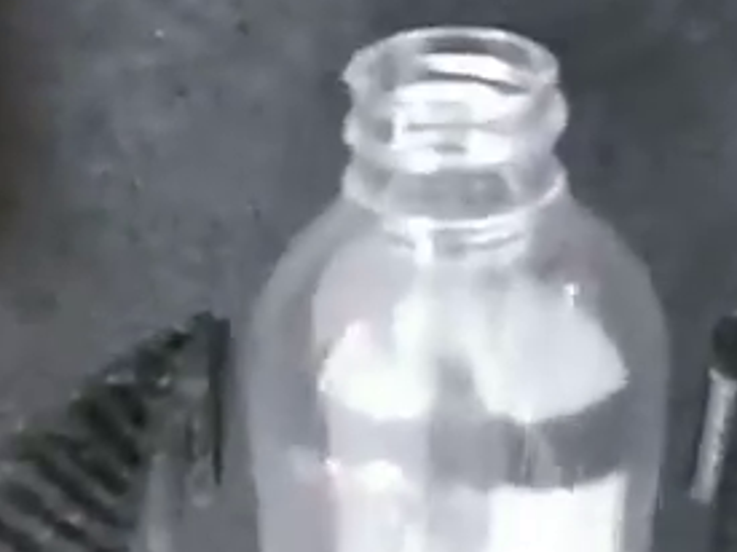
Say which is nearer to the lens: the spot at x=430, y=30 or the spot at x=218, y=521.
the spot at x=430, y=30
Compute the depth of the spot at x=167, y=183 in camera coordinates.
13.7 centimetres
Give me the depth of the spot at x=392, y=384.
11.3 centimetres
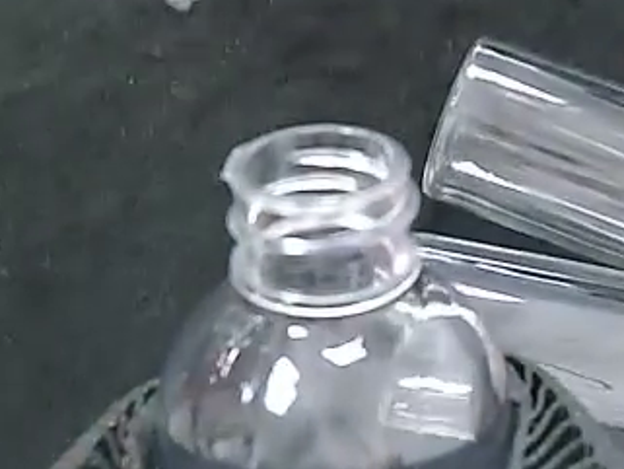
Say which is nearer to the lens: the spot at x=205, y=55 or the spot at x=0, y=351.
the spot at x=0, y=351
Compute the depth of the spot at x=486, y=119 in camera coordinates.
20.2 centimetres
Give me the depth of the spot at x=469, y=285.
21.0 centimetres
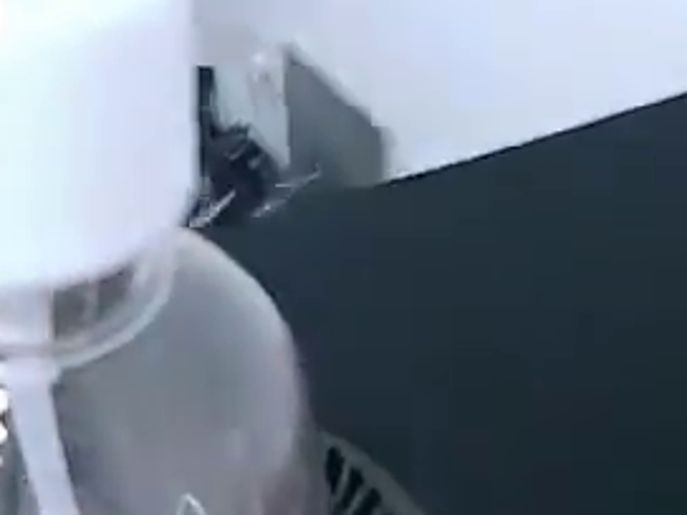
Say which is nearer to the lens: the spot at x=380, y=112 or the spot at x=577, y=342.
the spot at x=577, y=342
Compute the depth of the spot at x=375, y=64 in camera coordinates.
115.3 centimetres
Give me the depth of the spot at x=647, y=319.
36.6 centimetres
